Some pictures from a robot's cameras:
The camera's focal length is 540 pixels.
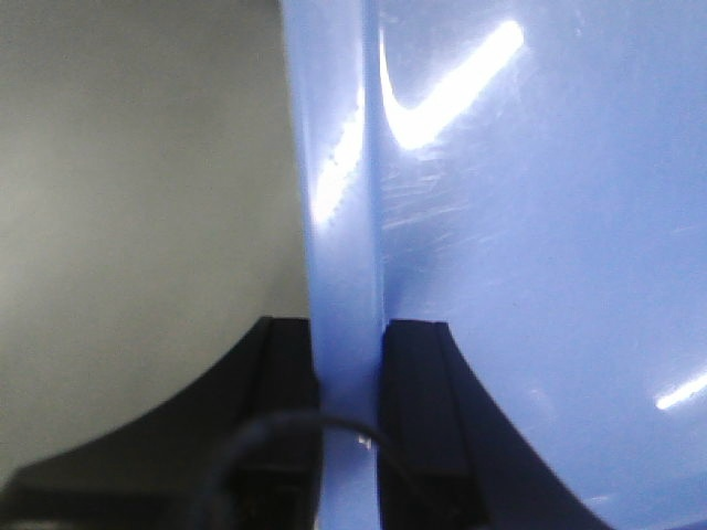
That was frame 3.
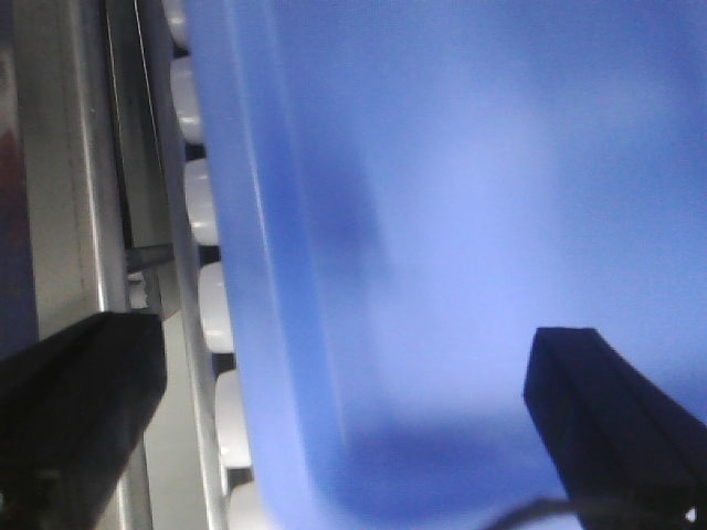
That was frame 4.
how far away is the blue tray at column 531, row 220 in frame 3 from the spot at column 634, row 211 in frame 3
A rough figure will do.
28 mm

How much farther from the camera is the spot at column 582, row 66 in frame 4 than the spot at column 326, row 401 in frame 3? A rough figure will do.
131 mm

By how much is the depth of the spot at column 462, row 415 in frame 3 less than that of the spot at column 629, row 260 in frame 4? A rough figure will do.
137 mm

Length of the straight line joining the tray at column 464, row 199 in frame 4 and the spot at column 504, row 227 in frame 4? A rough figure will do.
20 mm

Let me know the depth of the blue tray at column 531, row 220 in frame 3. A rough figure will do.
152 mm

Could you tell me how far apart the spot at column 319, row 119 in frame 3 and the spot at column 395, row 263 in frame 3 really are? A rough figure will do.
81 mm

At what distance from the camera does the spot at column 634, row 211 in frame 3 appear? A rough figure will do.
152 mm

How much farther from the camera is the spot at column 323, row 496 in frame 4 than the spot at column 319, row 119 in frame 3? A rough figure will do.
82 mm

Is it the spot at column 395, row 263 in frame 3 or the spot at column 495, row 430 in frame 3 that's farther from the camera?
the spot at column 395, row 263 in frame 3

